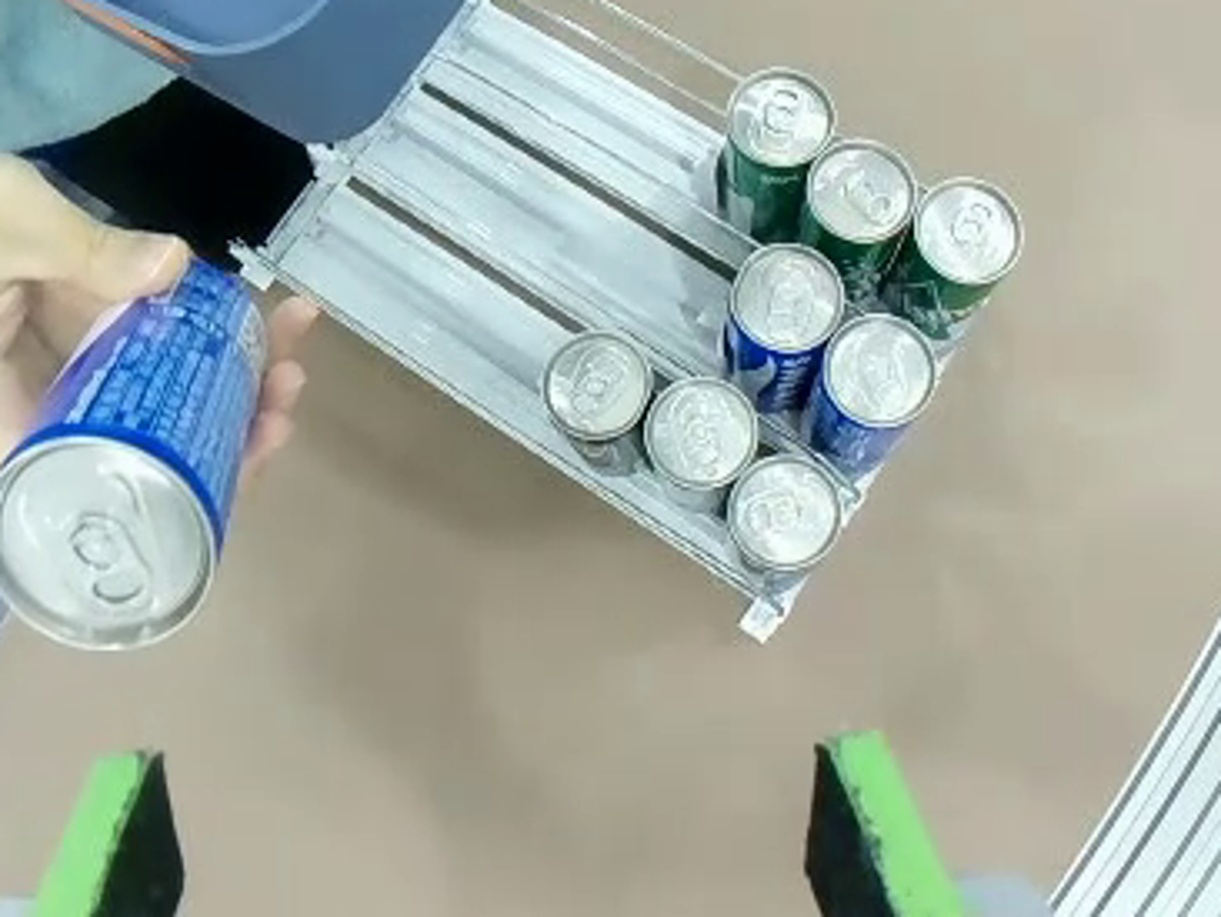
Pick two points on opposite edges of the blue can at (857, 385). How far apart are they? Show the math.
Physical size ≈ 4.6 cm
Endpoints: (825, 362), (910, 422)
Size in pixels = √((910 − 825)² + (422 − 362)²) = 104 px
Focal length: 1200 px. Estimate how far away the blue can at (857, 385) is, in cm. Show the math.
Distance = focal length × physical size / size in pixels = 1200 × 4.6 / 104 = 53.1 cm
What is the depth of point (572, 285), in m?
0.69
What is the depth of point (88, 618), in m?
0.25
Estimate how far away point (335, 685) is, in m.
0.67
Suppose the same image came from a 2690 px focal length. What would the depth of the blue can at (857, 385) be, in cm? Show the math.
Distance = focal length × physical size / size in pixels = 2690 × 4.6 / 104 = 119.0 cm
